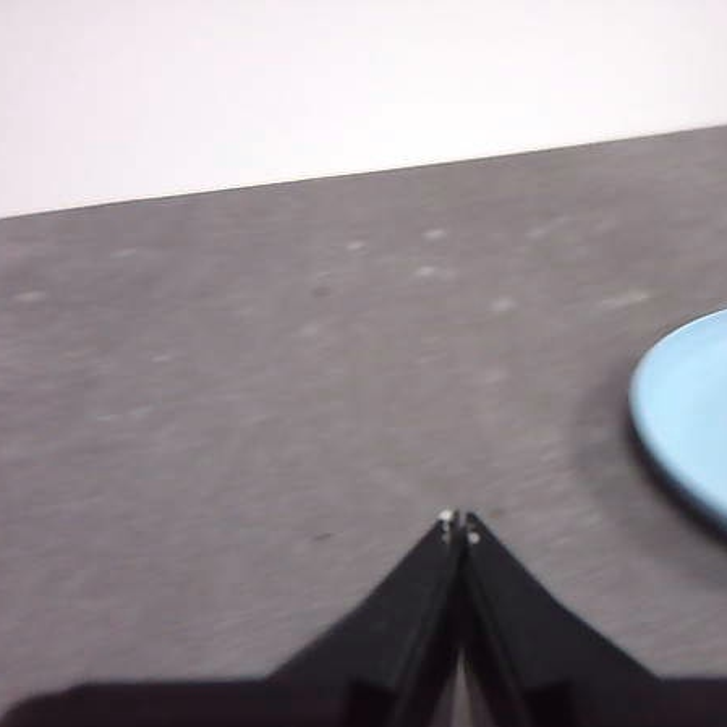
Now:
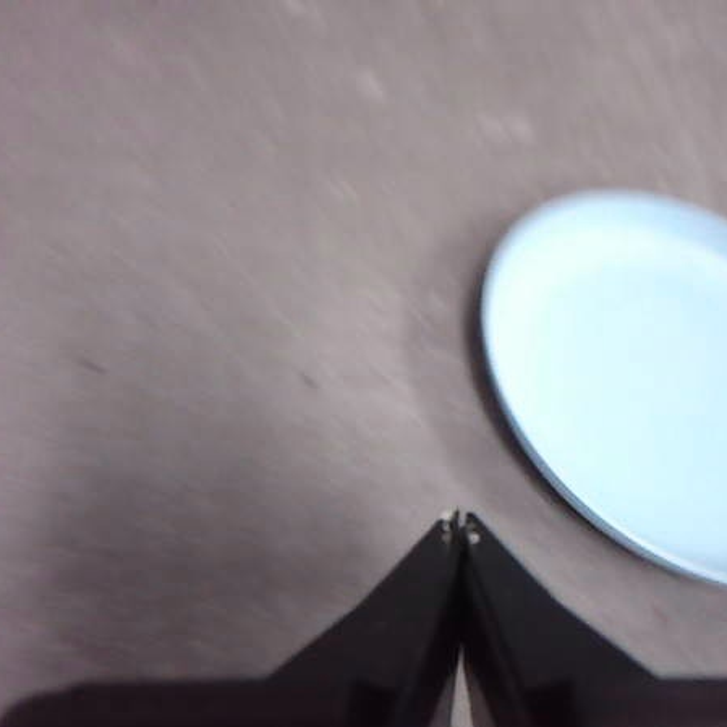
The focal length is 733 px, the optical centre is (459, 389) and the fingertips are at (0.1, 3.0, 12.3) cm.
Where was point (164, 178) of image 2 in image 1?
[355, 402]
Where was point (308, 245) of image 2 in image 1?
[474, 418]
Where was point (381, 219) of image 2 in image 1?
[531, 386]
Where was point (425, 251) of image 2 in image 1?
[575, 399]
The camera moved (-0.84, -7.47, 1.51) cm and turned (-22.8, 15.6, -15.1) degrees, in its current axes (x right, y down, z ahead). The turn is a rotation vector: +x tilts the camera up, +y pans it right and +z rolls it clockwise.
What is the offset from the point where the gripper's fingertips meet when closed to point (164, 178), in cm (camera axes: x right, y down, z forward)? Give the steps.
Same point in image 1: (355, 402)
Lens distortion: small
Corrected for the turn = (355, 402) rotated by (22.8, -15.6, 15.1) degrees = (161, 22)
Shift in y = 22 - 178 = -156 px
Pixels from centre = 22 - 389 = -367 px
Depth = (focal length * move down - pixels from centre * move ahead) / shift = (733 * (-7.47) - (-367) * 1.51) / (-156) = (-5475.51 - (-554.17)) / (-156) = -4921.34 / (-156) = 31.5 cm
Right of the camera ≈ -12.6 cm
Down from the camera ≈ -9.0 cm
Offset = (right, down, depth) - fingertips = (-12.6, -9.0, 31.5) - (0.1, 3.0, 12.3) = (-12.7, -12.0, 19.2) cm
Between the fingers? no
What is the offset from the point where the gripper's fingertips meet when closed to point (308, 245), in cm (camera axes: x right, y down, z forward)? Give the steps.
Same point in image 1: (474, 418)
Lens distortion: small
Corrected for the turn = (474, 418) rotated by (22.8, -15.6, 15.1) degrees = (297, 87)
Shift in y = 87 - 245 = -158 px
Pixels from centre = 87 - 389 = -302 px
Depth = (focal length * move down - pixels from centre * move ahead) / shift = (733 * (-7.47) - (-302) * 1.51) / (-158) = (-5475.51 - (-456.02)) / (-158) = -5019.49 / (-158) = 31.8 cm
Right of the camera = (x - centre x) * depth / focal length = (308 - 459) * 31.8 / 733 = -6.6 cm
Down from the camera = (y - centre y) * depth / focal length = (245 - 389) * 31.8 / 733 = -6.2 cm
Offset = (right, down, depth) - fingertips = (-6.6, -6.2, 31.8) - (0.1, 3.0, 12.3) = (-6.7, -9.2, 19.5) cm
Between the fingers? no
